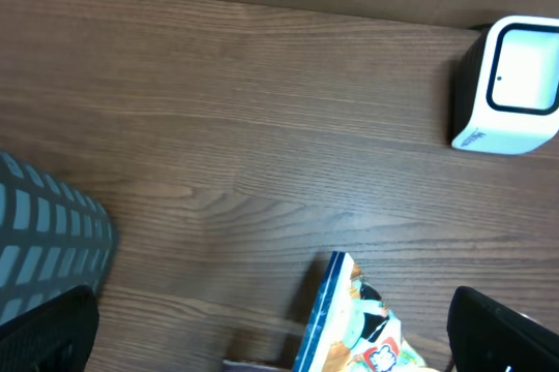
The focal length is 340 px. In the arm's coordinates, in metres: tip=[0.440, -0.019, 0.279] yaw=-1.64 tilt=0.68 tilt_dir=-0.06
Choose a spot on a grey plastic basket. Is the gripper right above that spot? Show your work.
Grey plastic basket: pixel (25, 233)
Spot straight below the gripper: (267, 273)
Error right in the picture ≈ -0.151 m
Error up in the picture ≈ 0.028 m
Picture right, in the arm's axes = (cos(yaw), sin(yaw)) = (cos(-1.64), sin(-1.64)) = (-0.069, -0.998)
Picture up, in the arm's axes = (-sin(yaw), cos(yaw)) = (0.998, -0.069)
Move = error right × picture right + error up × picture up = -0.151 × (-0.069, -0.998) + 0.028 × (0.998, -0.069) = (0.038, 0.149) m
Target = tip + move = (0.440, -0.019) + (0.038, 0.149) = (0.478, 0.130) m
Length of the move = √(0.038² + 0.149²) = 0.154 m
Lined up (within 0.02 m)? 0.154 ≥ 0.02, so no
